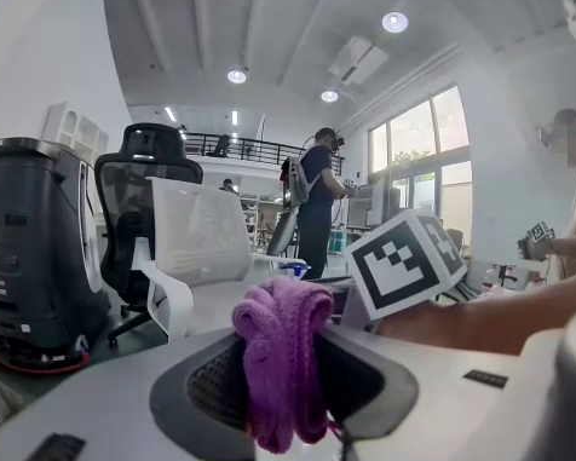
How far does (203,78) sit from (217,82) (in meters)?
0.406

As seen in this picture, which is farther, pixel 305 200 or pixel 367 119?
pixel 367 119

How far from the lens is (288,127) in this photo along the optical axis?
5439 mm

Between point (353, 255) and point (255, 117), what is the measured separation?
6511 millimetres

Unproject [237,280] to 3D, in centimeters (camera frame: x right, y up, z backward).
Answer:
(-24.5, -24.3, -85.5)

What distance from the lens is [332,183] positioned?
4.474ft

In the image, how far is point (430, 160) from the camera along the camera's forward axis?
349.2cm

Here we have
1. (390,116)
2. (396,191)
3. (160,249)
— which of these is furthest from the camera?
(390,116)

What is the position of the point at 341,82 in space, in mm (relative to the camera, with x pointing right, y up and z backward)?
(1466, 3906, -4056)

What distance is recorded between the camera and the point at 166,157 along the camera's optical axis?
66.9cm

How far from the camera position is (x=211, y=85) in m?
4.219

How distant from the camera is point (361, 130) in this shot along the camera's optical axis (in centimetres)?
516.0

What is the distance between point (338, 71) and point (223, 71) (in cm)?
310.2

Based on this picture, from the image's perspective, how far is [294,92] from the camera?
16.132 feet

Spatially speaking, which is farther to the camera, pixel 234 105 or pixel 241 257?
pixel 234 105

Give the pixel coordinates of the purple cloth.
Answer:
(278, 351)

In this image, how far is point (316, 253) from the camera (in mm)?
1449

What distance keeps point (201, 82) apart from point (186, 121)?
5.328 feet
